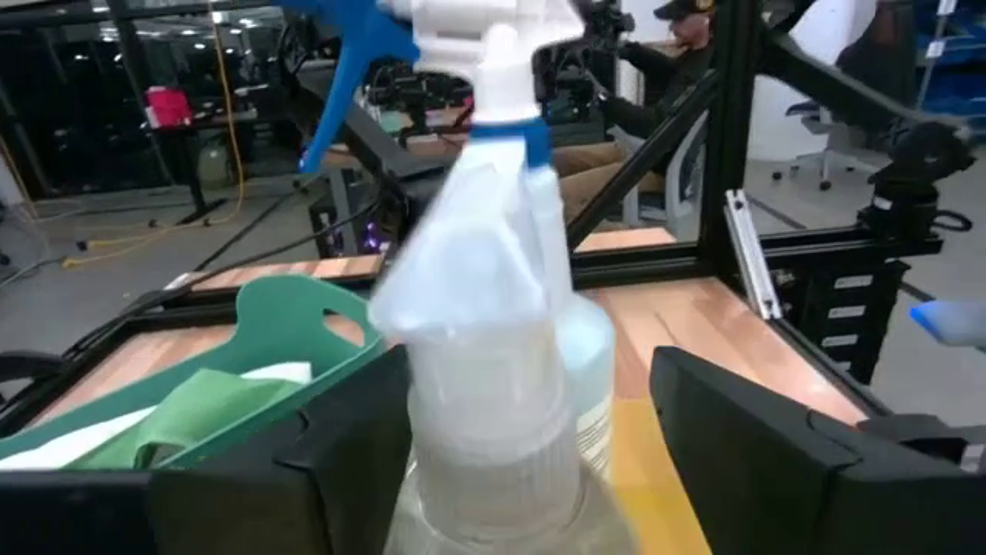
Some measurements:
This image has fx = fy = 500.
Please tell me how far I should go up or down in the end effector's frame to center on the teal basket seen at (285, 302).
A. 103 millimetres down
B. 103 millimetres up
A. 103 millimetres down
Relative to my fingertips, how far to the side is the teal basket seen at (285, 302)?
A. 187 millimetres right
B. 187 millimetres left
B. 187 millimetres left
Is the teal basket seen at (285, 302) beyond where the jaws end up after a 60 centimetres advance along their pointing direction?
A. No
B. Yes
A. No
